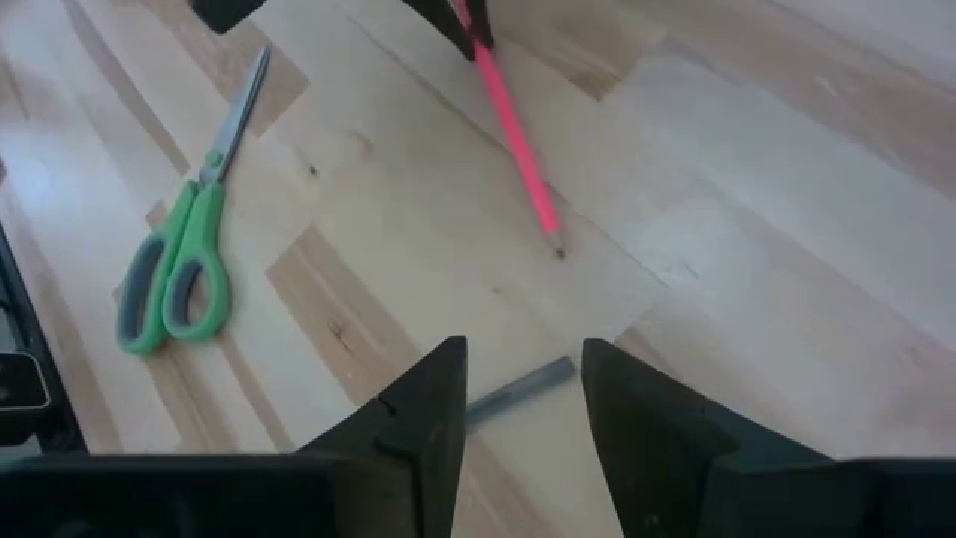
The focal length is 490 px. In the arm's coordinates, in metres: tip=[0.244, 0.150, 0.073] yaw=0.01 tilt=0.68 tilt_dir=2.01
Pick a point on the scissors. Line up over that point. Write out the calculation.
Scissors: at (177, 254)
Spot straight below the gripper: (580, 374)
Gap right in the picture ≈ -0.221 m
Gap up in the picture ≈ 0.068 m
Picture right, in the arm's axes = (cos(yaw), sin(yaw)) = (cos(0.01), sin(0.01)) = (1.000, 0.010)
Picture up, in the arm's axes = (-sin(yaw), cos(yaw)) = (-0.010, 1.000)
Move = gap right · picture right + gap up · picture up = -0.221 · (1.000, 0.010) + 0.068 · (-0.010, 1.000) = (-0.222, 0.066) m
New position = tip + move = (0.244, 0.150) + (-0.222, 0.066) = (0.022, 0.216) m
Distance to move = √((-0.222)² + 0.066²) = 0.232 m
Lined up before the move (within 0.02 m)? 0.232 ≥ 0.02, so no
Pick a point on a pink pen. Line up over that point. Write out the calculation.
Pink pen: at (523, 154)
Spot straight below the gripper: (580, 374)
Gap right in the picture ≈ -0.022 m
Gap up in the picture ≈ 0.101 m
Picture right, in the arm's axes = (cos(yaw), sin(yaw)) = (cos(0.01), sin(0.01)) = (1.000, 0.010)
Picture up, in the arm's axes = (-sin(yaw), cos(yaw)) = (-0.010, 1.000)
Move = gap right · picture right + gap up · picture up = -0.022 · (1.000, 0.010) + 0.101 · (-0.010, 1.000) = (-0.023, 0.101) m
New position = tip + move = (0.244, 0.150) + (-0.023, 0.101) = (0.221, 0.251) m
Distance to move = √((-0.023)² + 0.101²) = 0.104 m
Lined up before the move (within 0.02 m)? 0.104 ≥ 0.02, so no
